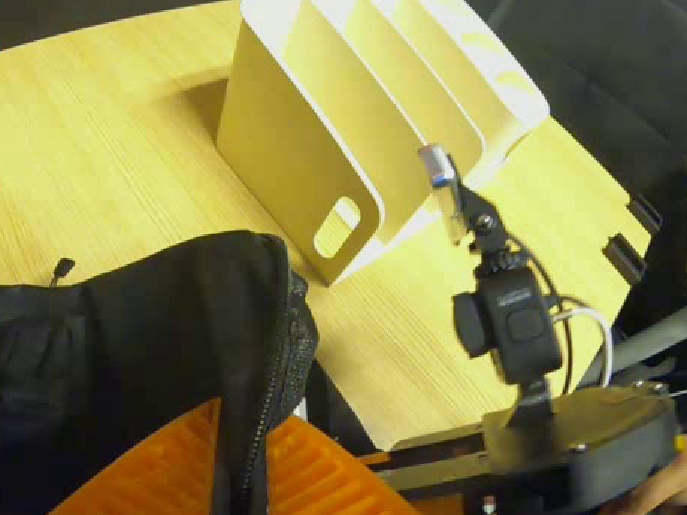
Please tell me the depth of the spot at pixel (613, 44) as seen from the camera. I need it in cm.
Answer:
94.4 centimeters.
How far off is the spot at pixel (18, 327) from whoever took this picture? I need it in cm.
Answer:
27.6 centimeters.
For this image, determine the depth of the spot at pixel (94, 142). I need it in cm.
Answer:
45.2 centimeters.
